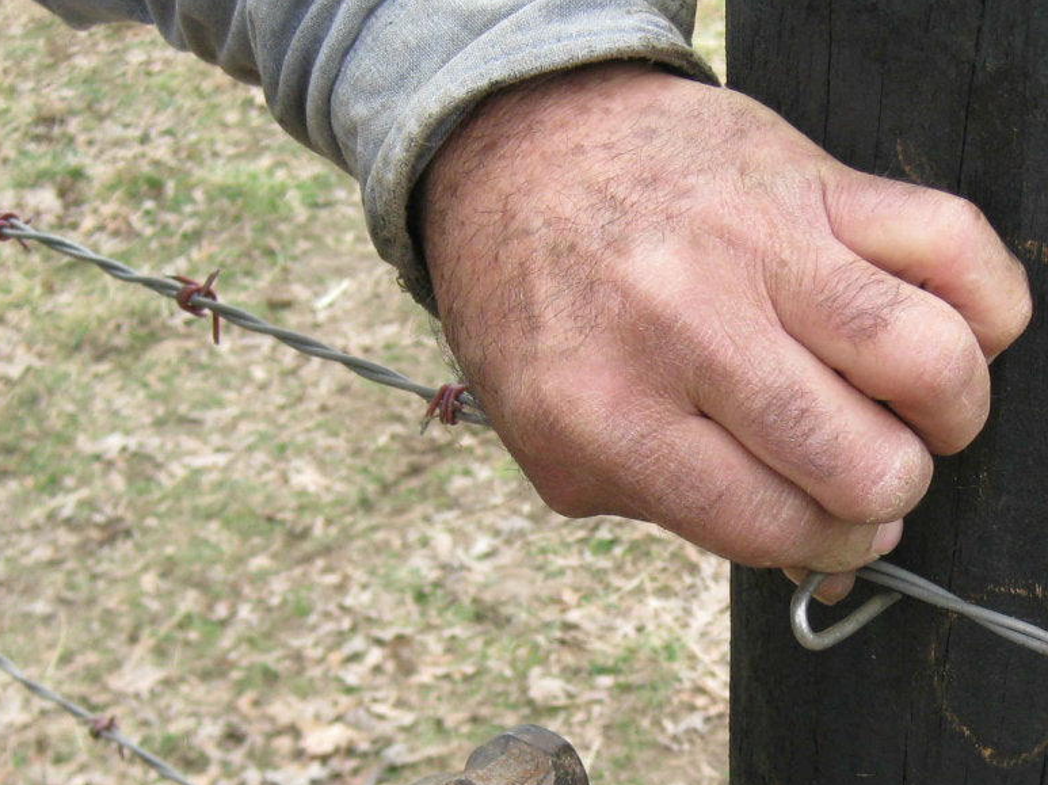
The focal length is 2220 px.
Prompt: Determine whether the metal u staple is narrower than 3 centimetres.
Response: Yes.

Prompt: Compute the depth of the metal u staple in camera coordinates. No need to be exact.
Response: The camera is 47 centimetres from the metal u staple.

